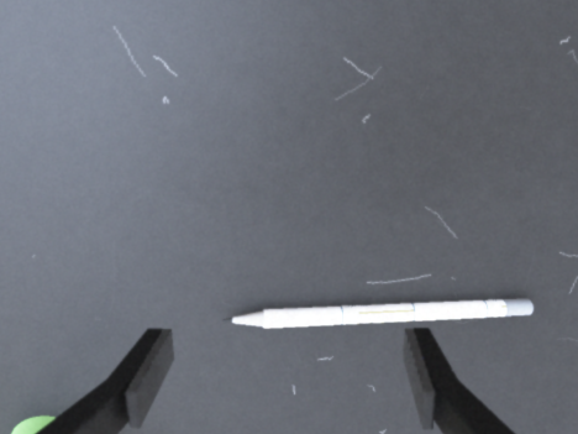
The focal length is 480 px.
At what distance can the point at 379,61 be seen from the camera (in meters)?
0.167

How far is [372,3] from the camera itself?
0.158 m

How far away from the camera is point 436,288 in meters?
0.216

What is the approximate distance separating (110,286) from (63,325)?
0.027 metres

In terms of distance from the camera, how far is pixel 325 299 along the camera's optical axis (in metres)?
0.212

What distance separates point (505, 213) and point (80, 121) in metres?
0.172

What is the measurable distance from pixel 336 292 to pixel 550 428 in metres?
0.163

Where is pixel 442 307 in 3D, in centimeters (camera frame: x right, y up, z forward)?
(6.9, -4.0, 21.4)

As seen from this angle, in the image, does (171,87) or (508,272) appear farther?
(508,272)

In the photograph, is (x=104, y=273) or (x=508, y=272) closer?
(x=104, y=273)

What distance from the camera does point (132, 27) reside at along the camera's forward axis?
0.506 feet

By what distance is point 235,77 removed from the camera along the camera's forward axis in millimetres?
165

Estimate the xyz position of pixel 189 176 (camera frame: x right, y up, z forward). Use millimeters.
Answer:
(-37, 15, 179)

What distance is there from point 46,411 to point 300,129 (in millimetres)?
167

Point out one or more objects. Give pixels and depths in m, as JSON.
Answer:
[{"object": "pen", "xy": [384, 313], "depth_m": 0.210}]

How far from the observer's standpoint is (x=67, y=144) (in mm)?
169

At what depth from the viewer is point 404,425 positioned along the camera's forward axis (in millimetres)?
254

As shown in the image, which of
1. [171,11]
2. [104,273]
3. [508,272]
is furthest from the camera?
[508,272]
